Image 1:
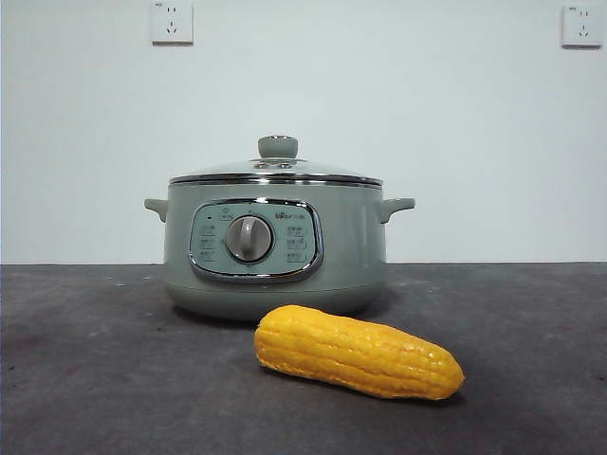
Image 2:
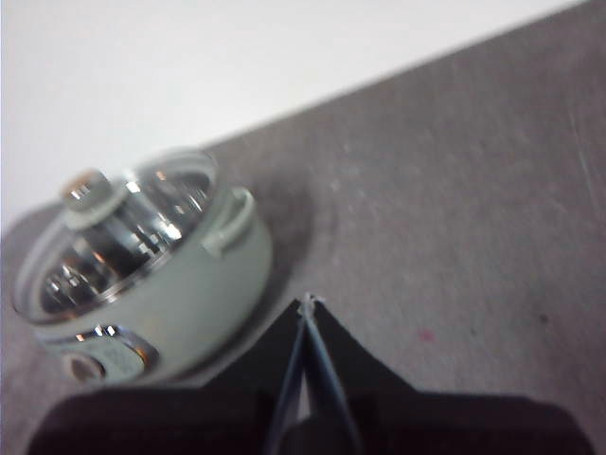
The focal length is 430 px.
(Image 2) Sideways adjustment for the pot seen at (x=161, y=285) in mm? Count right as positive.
-127
